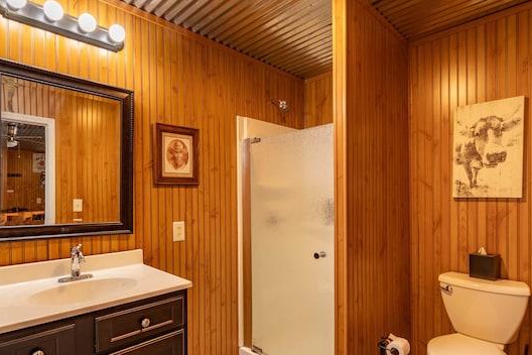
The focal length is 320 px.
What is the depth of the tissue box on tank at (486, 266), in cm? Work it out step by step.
Opposite edges: (468, 266), (500, 266)
Real span: about 19.9 cm
Apparent span = 500 - 468 = 32 px
Depth = focal length * real span / apparent span = 320 * 19.9 / 32 = 199.0 cm
